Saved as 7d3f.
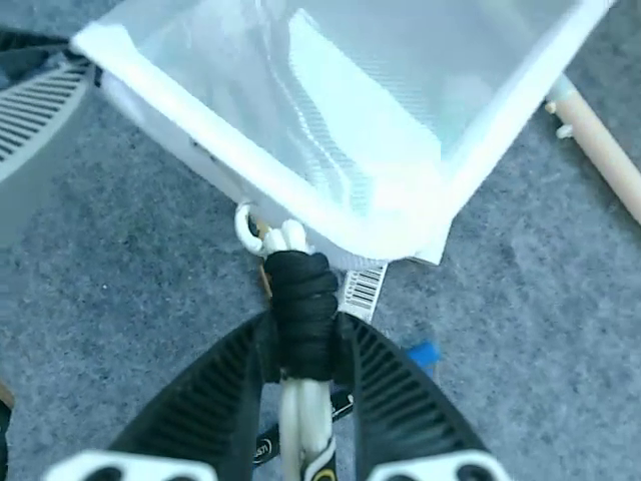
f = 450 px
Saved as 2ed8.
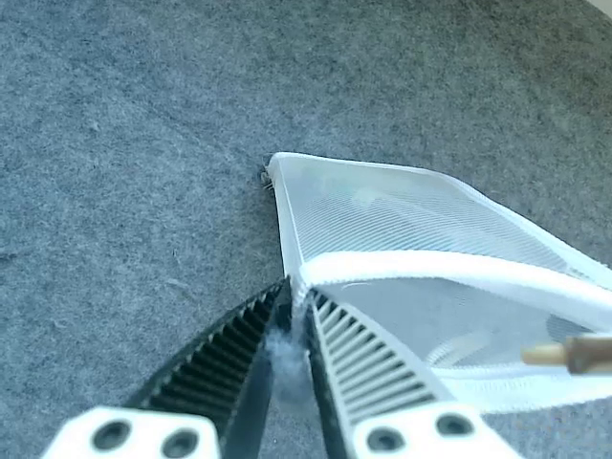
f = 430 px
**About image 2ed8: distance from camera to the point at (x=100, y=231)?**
27.6 cm.

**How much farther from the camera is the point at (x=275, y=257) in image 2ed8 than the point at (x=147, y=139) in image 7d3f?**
8.5 cm.

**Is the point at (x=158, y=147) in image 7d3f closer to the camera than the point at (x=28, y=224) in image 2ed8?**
Yes.

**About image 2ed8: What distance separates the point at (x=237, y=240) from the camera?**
28.8 cm.

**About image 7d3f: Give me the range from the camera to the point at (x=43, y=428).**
19.6 cm.

